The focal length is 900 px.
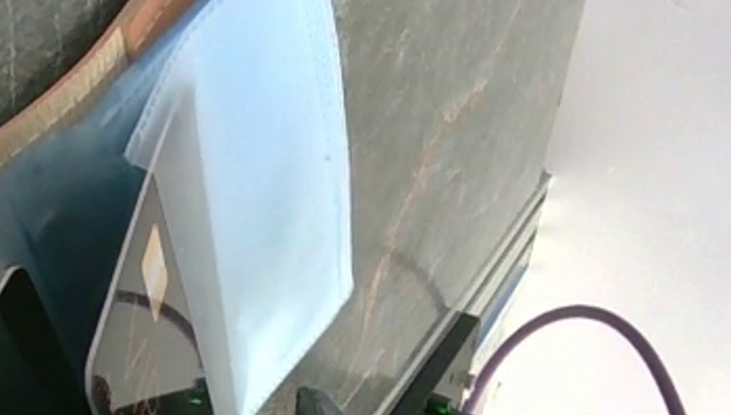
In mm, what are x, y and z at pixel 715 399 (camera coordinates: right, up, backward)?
(243, -136, -664)

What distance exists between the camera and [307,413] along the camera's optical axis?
0.420ft

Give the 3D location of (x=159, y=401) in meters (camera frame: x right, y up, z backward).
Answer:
(-0.031, -0.029, -0.129)

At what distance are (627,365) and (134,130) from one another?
609mm

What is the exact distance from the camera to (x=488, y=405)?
2.392 ft

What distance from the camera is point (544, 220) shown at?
67.2 cm

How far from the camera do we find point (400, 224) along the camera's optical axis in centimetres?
30.8

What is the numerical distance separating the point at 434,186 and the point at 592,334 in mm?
386

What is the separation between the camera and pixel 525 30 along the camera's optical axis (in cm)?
42.1

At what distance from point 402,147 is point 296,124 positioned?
107mm

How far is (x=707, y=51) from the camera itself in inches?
23.34

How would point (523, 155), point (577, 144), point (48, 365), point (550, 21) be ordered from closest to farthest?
1. point (48, 365)
2. point (550, 21)
3. point (523, 155)
4. point (577, 144)

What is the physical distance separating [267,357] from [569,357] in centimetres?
53.6

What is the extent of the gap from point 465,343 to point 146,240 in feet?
1.160

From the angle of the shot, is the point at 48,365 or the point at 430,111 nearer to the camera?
the point at 48,365

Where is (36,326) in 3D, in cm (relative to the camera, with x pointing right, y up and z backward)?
(-4.2, -1.5, -10.9)

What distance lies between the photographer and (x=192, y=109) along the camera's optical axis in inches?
5.56

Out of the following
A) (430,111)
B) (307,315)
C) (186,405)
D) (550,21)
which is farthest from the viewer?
(550,21)

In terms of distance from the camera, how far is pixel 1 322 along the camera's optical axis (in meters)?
0.101

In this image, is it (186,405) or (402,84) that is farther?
(402,84)

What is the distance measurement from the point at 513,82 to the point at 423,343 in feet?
0.408

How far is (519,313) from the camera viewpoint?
0.701 m

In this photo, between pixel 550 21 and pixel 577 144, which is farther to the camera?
pixel 577 144
